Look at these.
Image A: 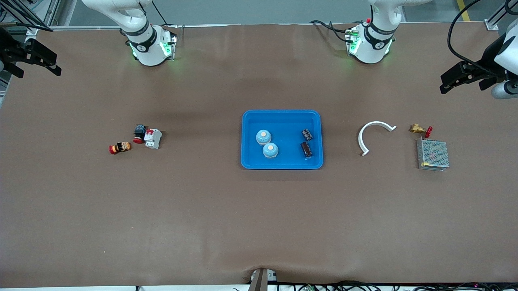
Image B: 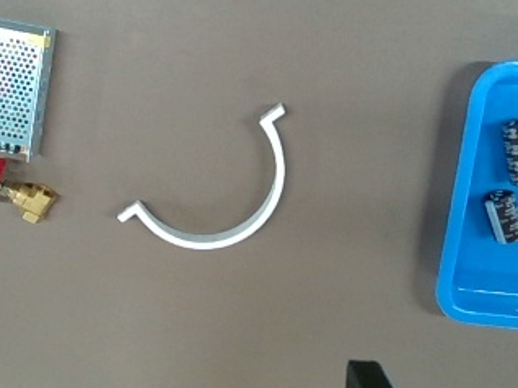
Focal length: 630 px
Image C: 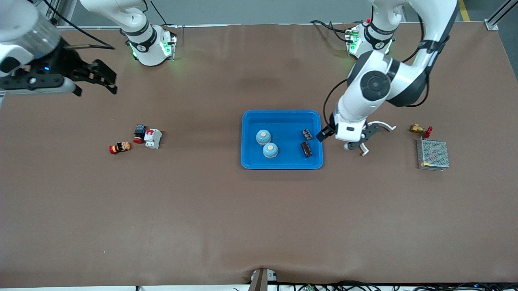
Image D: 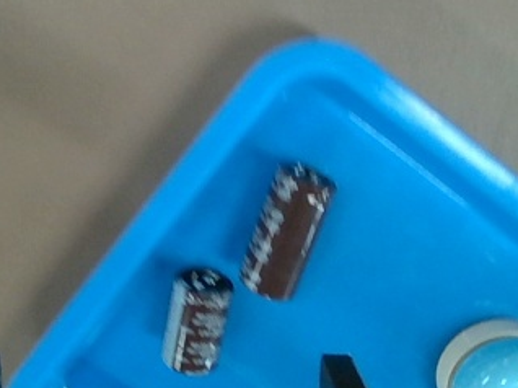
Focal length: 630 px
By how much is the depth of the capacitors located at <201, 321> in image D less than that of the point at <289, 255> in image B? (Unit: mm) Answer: 359
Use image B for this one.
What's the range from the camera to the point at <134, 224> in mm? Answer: 657
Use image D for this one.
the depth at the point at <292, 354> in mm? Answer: 353
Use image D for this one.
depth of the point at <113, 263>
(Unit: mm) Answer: 295
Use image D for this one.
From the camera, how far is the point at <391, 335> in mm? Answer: 353
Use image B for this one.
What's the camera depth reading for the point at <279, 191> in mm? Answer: 632
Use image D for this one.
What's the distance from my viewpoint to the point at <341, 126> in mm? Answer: 313
